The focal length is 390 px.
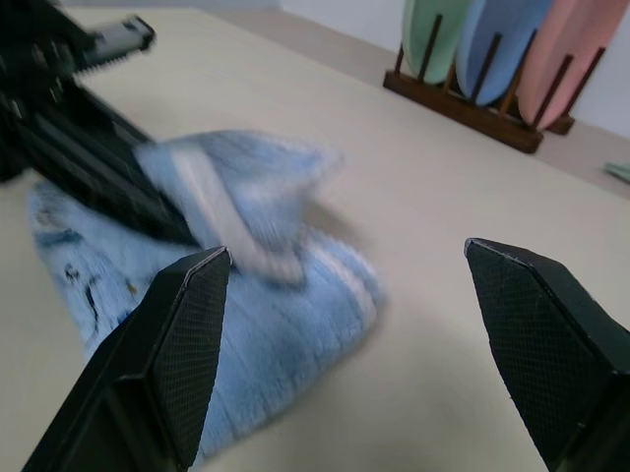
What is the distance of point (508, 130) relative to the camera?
1.333 feet

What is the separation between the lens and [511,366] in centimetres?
8.1

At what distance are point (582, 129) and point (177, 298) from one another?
577 mm

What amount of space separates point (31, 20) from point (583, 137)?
1.786 feet

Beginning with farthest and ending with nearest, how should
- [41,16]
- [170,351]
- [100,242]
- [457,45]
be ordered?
[457,45] → [100,242] → [41,16] → [170,351]

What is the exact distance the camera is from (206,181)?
13.4 cm

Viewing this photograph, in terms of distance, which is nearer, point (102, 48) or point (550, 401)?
point (550, 401)

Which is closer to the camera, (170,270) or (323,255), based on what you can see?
(170,270)

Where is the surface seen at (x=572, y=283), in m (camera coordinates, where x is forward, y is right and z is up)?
(0.071, 0.048, -0.009)

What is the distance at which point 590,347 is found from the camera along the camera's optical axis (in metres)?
0.060

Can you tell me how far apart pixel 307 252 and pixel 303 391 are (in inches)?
2.65

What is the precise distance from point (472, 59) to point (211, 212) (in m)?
0.389

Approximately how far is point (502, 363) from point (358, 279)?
0.107 m

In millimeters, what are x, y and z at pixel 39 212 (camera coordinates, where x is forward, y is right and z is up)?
(196, -138, 12)

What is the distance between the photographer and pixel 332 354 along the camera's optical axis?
16.0cm

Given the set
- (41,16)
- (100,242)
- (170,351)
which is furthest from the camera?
(100,242)

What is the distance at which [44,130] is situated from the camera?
129 millimetres

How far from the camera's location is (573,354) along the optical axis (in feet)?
0.206

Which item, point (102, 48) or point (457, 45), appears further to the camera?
point (457, 45)

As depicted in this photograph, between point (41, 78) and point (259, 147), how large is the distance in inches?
3.32

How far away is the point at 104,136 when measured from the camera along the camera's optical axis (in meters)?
0.146

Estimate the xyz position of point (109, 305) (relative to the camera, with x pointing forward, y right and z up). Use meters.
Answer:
(0.167, -0.087, -0.030)

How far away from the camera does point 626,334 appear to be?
0.061 metres
